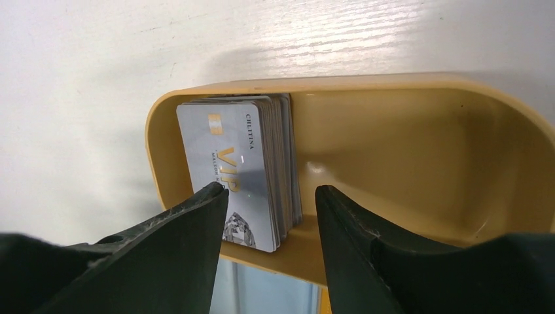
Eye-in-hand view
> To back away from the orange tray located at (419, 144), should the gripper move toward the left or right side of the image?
left
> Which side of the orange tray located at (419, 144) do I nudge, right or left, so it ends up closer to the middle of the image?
right
